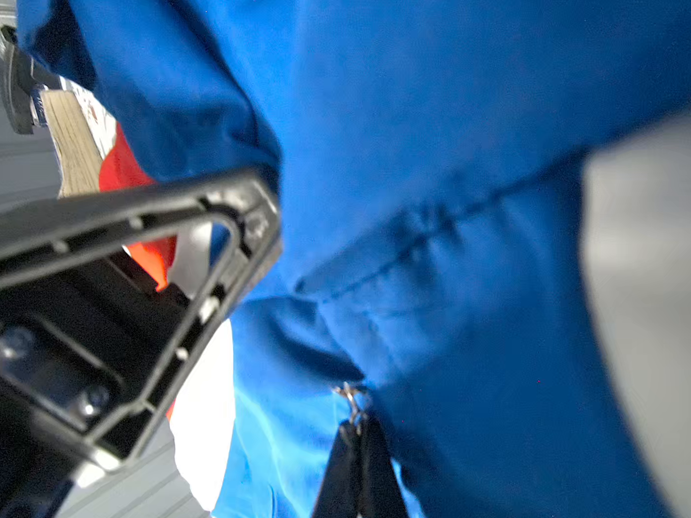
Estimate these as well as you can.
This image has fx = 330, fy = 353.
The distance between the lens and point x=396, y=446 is 8.7 cm.
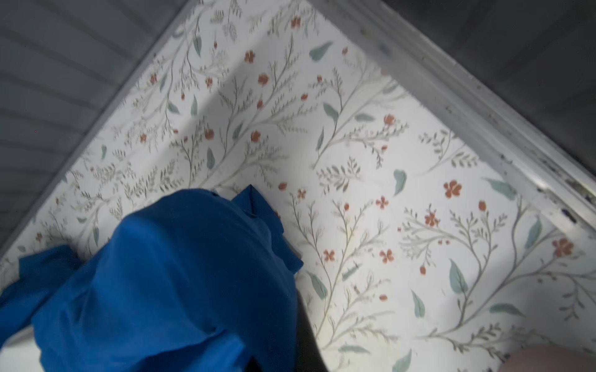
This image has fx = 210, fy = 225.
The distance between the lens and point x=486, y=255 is 20.5 cm.
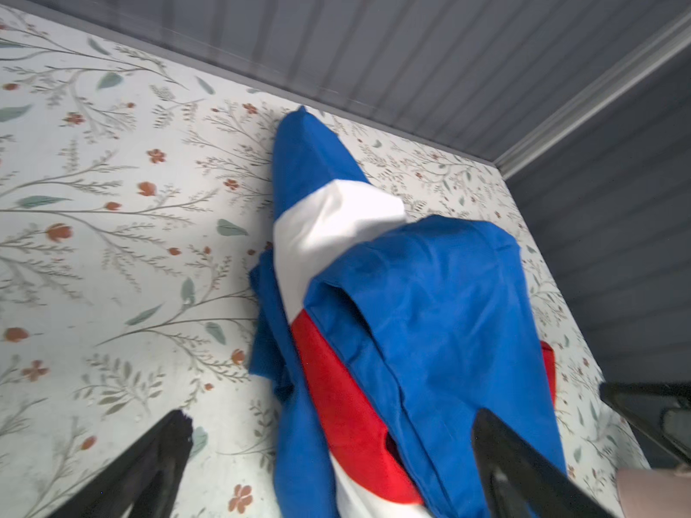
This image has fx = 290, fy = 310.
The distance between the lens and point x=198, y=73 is 35.2 cm.
